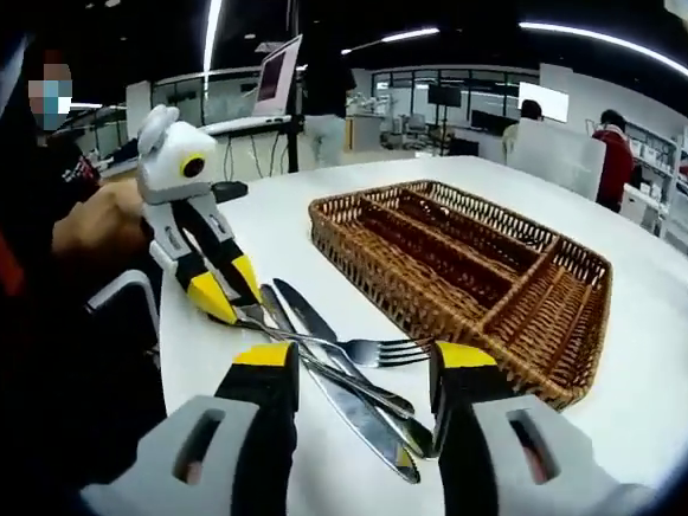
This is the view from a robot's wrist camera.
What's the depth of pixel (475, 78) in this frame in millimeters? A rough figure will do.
3750
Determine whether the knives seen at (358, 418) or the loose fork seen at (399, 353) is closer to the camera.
knives
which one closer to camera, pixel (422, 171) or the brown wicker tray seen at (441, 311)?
brown wicker tray seen at (441, 311)
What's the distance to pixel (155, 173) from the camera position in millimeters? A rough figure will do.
159
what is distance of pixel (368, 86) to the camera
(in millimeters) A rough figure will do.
5131
